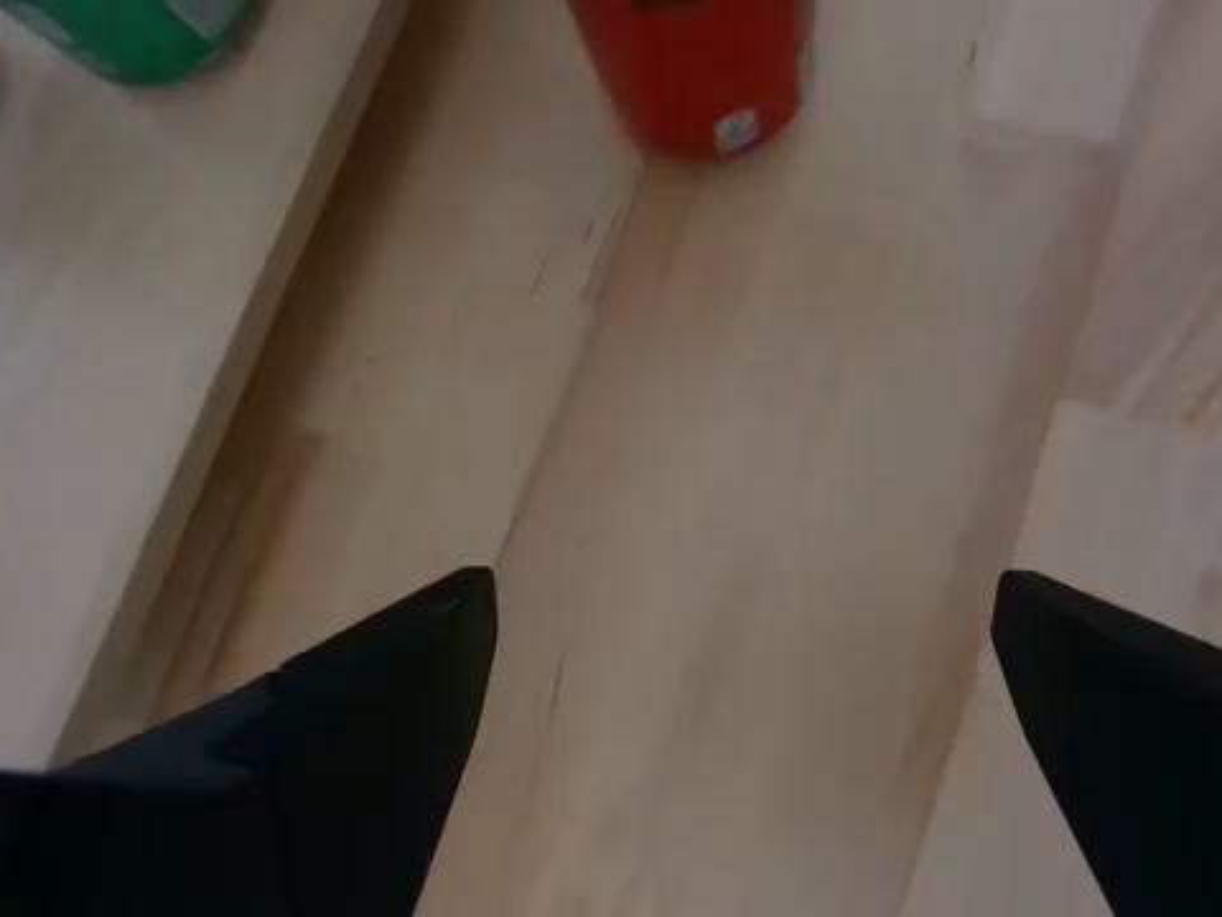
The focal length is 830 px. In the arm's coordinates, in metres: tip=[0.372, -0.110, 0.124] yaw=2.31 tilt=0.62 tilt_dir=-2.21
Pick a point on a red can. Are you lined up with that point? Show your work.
Red can: at (698, 59)
Spot straight below the gripper: (777, 649)
Gap right in the picture ≈ -0.014 m
Gap up in the picture ≈ 0.140 m
Picture right, in the arm's axes = (cos(yaw), sin(yaw)) = (cos(2.31), sin(2.31)) = (-0.674, 0.739)
Picture up, in the arm's axes = (-sin(yaw), cos(yaw)) = (-0.739, -0.674)
Move = gap right × picture right + gap up × picture up = -0.014 × (-0.674, 0.739) + 0.140 × (-0.739, -0.674) = (-0.094, -0.105) m
Goal = tip + move = (0.372, -0.110) + (-0.094, -0.105) = (0.278, -0.215) m
Length of the move = √((-0.094)² + (-0.105)²) = 0.141 m
Lined up (within 0.02 m)? 0.141 ≥ 0.02, so no
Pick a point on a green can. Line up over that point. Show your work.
Green can: at (143, 39)
Spot straight below the gripper: (777, 649)
Gap right in the picture ≈ -0.166 m
Gap up in the picture ≈ 0.161 m
Picture right, in the arm's axes = (cos(yaw), sin(yaw)) = (cos(2.31), sin(2.31)) = (-0.674, 0.739)
Picture up, in the arm's axes = (-sin(yaw), cos(yaw)) = (-0.739, -0.674)
Move = gap right × picture right + gap up × picture up = -0.166 × (-0.674, 0.739) + 0.161 × (-0.739, -0.674) = (-0.007, -0.231) m
Goal = tip + move = (0.372, -0.110) + (-0.007, -0.231) = (0.365, -0.341) m
Length of the move = √((-0.007)² + (-0.231)²) = 0.231 m
Lined up before moving (within 0.02 m)? 0.231 ≥ 0.02, so no
